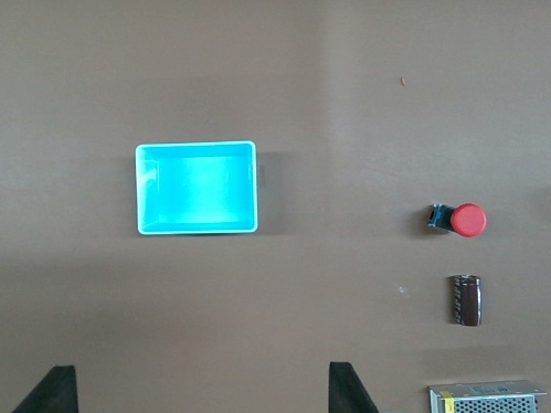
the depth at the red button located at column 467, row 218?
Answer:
Seen from the camera, the red button located at column 467, row 218 lies at a depth of 48.3 cm.
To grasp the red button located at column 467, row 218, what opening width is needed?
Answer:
In reality, the red button located at column 467, row 218 is 3.9 cm wide.
